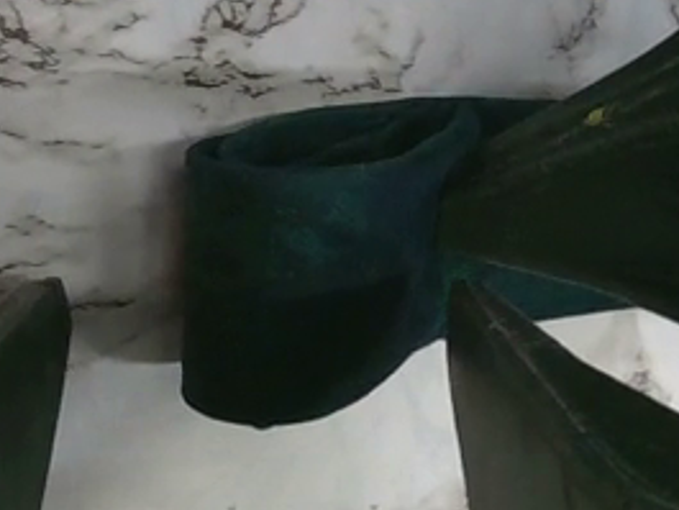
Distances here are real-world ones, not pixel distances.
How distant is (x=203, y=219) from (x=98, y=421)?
41 millimetres

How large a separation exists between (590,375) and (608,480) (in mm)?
28

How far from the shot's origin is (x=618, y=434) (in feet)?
0.30

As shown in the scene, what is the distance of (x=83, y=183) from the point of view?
0.501 feet

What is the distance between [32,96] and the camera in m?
0.14

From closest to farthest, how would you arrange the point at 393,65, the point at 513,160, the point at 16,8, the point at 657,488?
the point at 657,488 → the point at 16,8 → the point at 513,160 → the point at 393,65

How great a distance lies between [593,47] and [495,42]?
0.104 ft

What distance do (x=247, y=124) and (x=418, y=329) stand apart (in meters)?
0.04

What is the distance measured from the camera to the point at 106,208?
156 millimetres

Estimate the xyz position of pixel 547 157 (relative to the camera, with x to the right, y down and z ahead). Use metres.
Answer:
(0.032, -0.015, 0.158)

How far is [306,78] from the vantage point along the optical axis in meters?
0.17

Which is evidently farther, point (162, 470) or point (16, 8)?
point (162, 470)

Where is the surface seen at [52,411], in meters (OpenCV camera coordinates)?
(-0.040, 0.021, 0.139)

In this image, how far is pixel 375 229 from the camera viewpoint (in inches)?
5.99

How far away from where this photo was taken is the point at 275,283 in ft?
0.48

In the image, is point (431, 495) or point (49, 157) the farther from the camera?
point (431, 495)

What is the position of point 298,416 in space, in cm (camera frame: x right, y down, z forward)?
(-0.6, 2.4, 15.2)

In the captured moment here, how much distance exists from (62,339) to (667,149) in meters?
0.09

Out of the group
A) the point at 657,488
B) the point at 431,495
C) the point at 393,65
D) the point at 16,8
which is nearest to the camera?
the point at 657,488

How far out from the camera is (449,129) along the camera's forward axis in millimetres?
176

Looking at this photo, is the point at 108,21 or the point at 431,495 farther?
the point at 431,495

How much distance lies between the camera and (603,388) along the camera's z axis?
0.338ft

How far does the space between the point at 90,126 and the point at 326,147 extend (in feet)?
0.13
